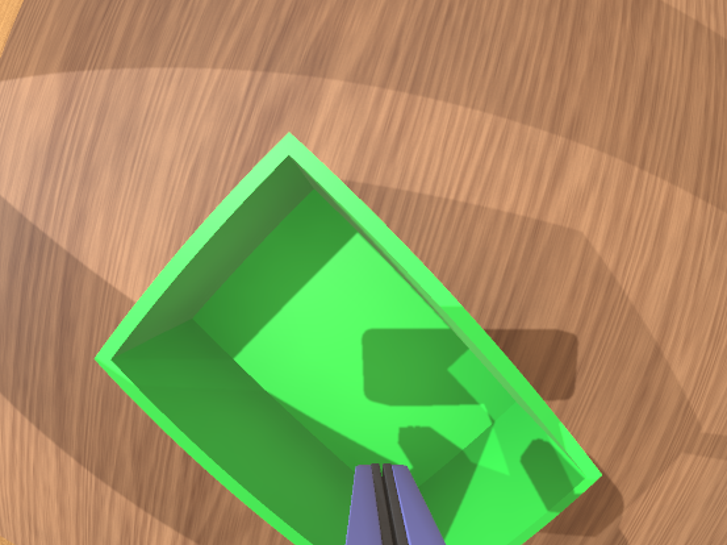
<question>In the gripper's own frame, what's the up/down move from the current aim to the bin located at <338, 374>?</question>
<answer>4 mm up</answer>
<question>For the next grasp on point <108, 5>, shift left or shift right?</question>
<answer>Left</answer>
<question>Is the pointing axis of your fingers within 40 mm of point <183, 358>?</question>
<answer>No</answer>
<question>How far must I push the gripper forward so the fingertips line up with the bin located at <338, 374>?</question>
<answer>Around 60 mm</answer>
<question>Where do I need to move, side to side and up and down, to be pointing at point <677, 140>?</question>
<answer>128 mm to the right / 98 mm up</answer>
<question>What's the along-axis gap between the gripper tips and point <677, 140>?</question>
<answer>Around 60 mm</answer>
